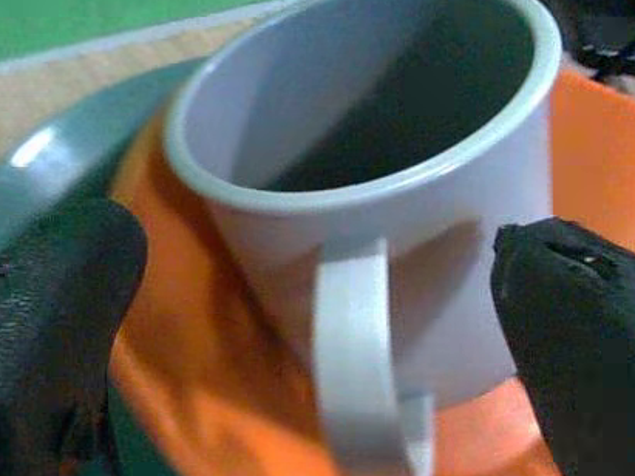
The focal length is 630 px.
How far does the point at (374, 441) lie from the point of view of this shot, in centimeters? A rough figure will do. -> Maybe 11cm.
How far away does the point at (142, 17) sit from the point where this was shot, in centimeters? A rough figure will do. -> It's 27cm away.
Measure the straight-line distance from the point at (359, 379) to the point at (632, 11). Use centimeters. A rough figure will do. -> 119cm
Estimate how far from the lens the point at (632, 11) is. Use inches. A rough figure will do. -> Its depth is about 43in.
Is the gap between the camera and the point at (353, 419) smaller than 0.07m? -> Nope.
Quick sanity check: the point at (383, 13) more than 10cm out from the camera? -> Yep.
